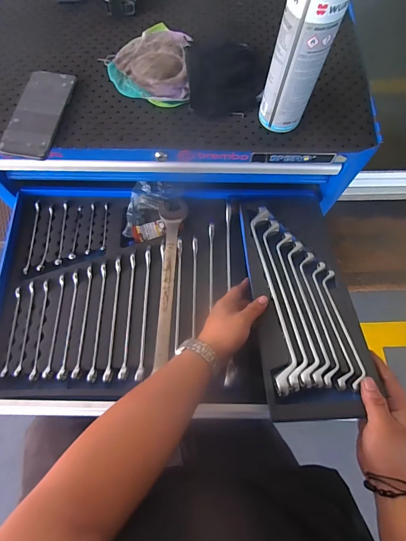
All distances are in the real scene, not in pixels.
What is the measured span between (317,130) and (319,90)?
0.250 feet

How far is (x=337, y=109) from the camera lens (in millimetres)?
513

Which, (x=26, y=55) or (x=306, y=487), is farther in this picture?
(x=26, y=55)

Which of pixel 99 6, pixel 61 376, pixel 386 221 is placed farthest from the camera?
pixel 386 221

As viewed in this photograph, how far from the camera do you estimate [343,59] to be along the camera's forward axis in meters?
0.535

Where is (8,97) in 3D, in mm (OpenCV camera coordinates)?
(-314, -280, 499)

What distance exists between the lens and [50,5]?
1.891ft

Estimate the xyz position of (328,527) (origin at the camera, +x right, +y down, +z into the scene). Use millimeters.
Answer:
(162, 333, 419)

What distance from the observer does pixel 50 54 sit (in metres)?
0.532

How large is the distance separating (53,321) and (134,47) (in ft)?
1.597

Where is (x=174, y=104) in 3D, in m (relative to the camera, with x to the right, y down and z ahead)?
(-0.045, -0.263, 0.503)

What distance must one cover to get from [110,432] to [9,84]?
554mm

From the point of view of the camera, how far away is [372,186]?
1.528 metres

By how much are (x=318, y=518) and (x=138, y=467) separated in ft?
0.857

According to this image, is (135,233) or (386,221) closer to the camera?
(135,233)

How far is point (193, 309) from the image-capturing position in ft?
1.843

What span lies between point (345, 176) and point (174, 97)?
0.331m

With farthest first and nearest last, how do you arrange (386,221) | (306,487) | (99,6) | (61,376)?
1. (386,221)
2. (99,6)
3. (61,376)
4. (306,487)

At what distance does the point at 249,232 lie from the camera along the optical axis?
1.874 ft

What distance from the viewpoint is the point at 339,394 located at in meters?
0.435

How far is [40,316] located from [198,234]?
0.320 metres

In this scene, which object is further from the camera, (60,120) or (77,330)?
(77,330)

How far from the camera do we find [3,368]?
20.27 inches
